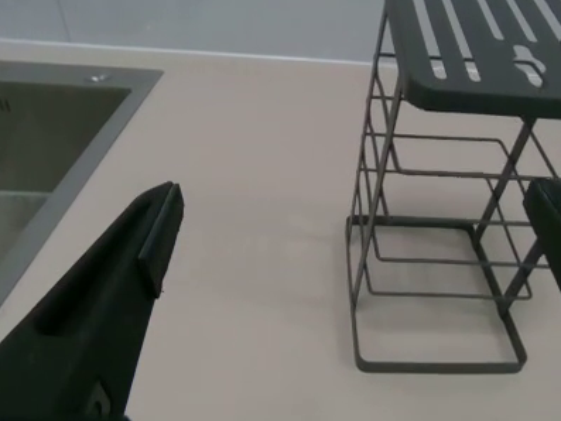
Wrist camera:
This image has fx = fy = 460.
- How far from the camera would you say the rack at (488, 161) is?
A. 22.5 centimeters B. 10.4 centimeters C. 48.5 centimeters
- C
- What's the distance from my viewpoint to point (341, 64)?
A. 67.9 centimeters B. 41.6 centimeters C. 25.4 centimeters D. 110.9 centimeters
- A
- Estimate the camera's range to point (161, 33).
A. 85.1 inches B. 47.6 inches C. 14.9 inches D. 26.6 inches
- D
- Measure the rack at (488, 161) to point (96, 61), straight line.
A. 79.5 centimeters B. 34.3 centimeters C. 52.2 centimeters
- C
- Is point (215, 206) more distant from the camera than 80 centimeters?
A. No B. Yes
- A
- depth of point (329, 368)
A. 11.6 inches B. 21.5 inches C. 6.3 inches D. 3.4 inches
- A
